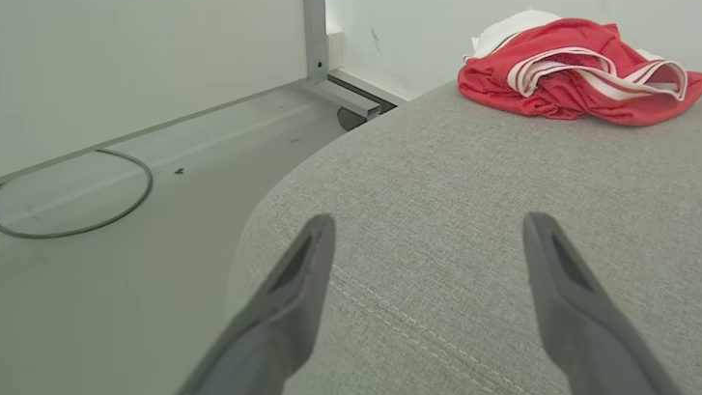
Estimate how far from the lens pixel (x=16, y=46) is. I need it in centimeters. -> Roughly 68.7cm.
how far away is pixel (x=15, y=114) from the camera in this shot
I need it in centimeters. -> I'd say 71.5cm.
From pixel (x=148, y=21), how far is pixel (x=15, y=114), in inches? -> Around 9.2in, point to point.
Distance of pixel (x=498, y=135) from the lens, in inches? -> Pixel (x=498, y=135) sits about 13.8in away.
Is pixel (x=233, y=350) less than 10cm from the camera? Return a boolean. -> true
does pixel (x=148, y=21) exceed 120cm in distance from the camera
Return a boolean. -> false
